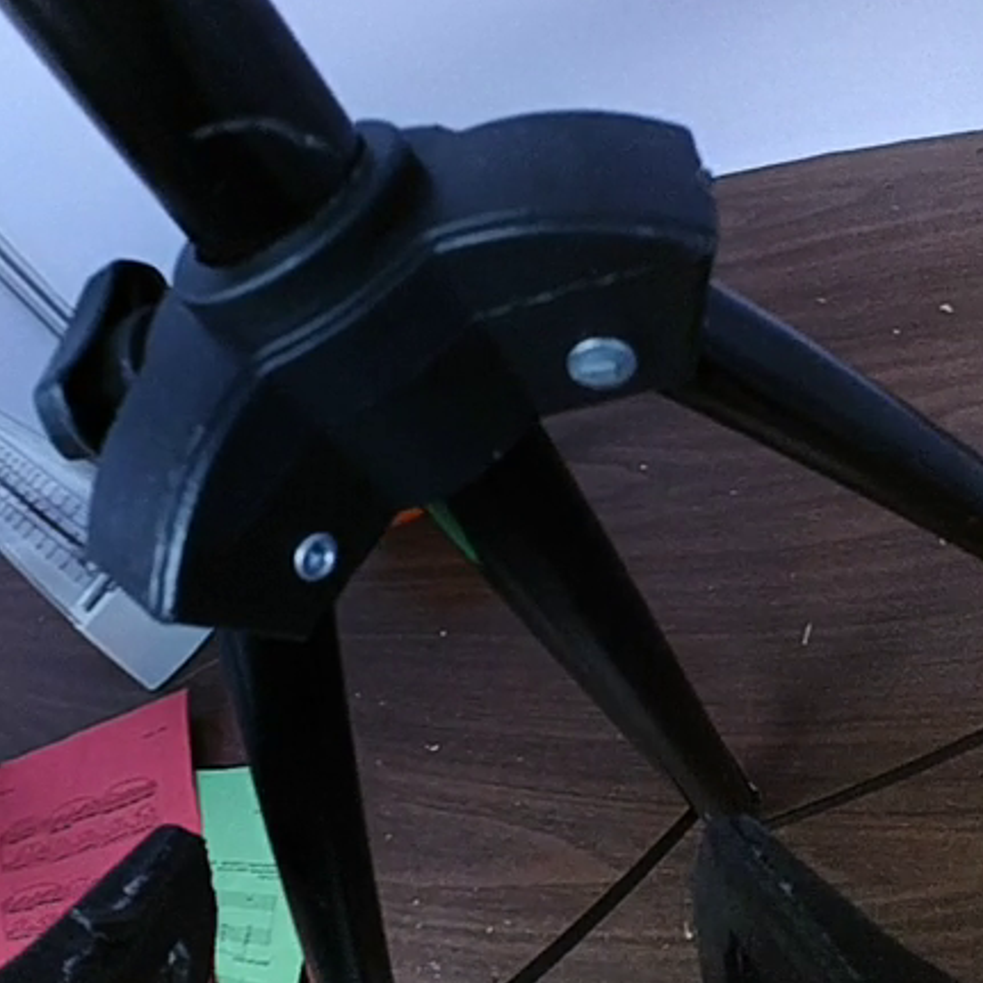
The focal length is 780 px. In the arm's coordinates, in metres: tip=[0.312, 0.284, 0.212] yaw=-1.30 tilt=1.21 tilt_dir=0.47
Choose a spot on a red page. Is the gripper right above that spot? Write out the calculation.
Red page: at (71, 806)
Going straight down, the gripper lands at: (718, 950)
Error right in the picture ~ -0.356 m
Error up in the picture ~ 0.096 m
Picture right, in the arm's axes = (cos(yaw), sin(yaw)) = (cos(-1.30), sin(-1.30)) = (0.267, -0.964)
Picture up, in the arm's axes = (-sin(yaw), cos(yaw)) = (0.964, 0.267)
Move = error right * picture right + error up * picture up = -0.356 * (0.267, -0.964) + 0.096 * (0.964, 0.267) = (-0.003, 0.369) m
New position = tip + move = (0.312, 0.284) + (-0.003, 0.369) = (0.309, 0.653) m
Distance to move = sqrt((-0.003)**2 + 0.369**2) = 0.369 m
Lined up (within 0.02 m)? 0.369 >= 0.02, so no
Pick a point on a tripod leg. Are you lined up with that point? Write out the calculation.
Tripod leg: at (283, 685)
Going straight down, the gripper lands at: (718, 950)
Error right in the picture ~ -0.001 m
Error up in the picture ~ 0.013 m
Picture right, in the arm's axes = (cos(yaw), sin(yaw)) = (cos(-1.30), sin(-1.30)) = (0.267, -0.964)
Picture up, in the arm's axes = (-sin(yaw), cos(yaw)) = (0.964, 0.267)
Move = error right * picture right + error up * picture up = -0.001 * (0.267, -0.964) + 0.013 * (0.964, 0.267) = (0.012, 0.004) m
New position = tip + move = (0.312, 0.284) + (0.012, 0.004) = (0.324, 0.288) m
Distance to move = sqrt(0.012**2 + 0.004**2) = 0.013 m
Lined up (within 0.02 m)? 0.013 < 0.02, so yes
